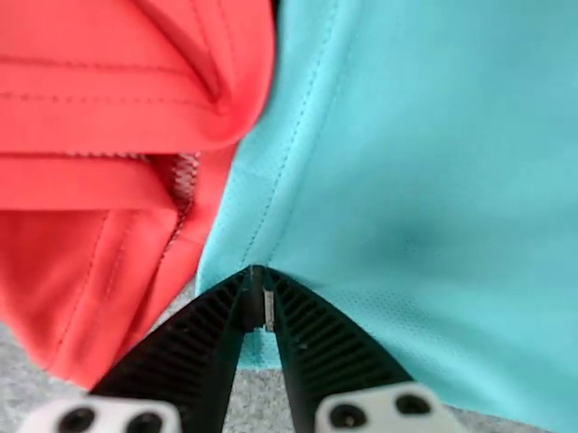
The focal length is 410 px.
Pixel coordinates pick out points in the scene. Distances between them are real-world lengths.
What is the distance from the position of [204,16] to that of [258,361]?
0.325 feet

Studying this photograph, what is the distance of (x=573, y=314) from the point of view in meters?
0.123

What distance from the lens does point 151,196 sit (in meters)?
0.092

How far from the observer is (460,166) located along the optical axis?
4.26 inches

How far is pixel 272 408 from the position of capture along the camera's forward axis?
0.145 metres

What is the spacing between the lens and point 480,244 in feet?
0.386

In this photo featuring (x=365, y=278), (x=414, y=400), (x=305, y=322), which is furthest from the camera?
(x=365, y=278)

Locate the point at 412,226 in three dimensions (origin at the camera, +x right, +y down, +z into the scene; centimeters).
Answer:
(3.8, 0.5, 11.7)

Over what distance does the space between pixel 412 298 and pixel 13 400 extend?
142mm

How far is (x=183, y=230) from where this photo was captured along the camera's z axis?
0.110 metres

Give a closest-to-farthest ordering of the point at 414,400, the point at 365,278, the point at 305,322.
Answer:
the point at 414,400 → the point at 305,322 → the point at 365,278

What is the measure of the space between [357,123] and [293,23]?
29mm

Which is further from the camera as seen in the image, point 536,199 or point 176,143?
point 536,199

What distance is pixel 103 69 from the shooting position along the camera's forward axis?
0.268 feet

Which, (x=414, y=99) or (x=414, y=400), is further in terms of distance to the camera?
(x=414, y=99)

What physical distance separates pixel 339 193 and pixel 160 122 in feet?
0.169

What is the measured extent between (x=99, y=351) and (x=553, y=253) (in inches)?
5.14

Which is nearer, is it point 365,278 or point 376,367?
point 376,367

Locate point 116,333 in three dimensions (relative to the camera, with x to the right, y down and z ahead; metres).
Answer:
(-0.045, 0.034, 0.115)

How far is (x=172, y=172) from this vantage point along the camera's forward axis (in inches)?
3.92

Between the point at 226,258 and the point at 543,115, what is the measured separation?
89mm

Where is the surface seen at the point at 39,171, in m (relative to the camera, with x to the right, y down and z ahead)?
(-0.049, -0.008, 0.084)

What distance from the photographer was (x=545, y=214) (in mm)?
112
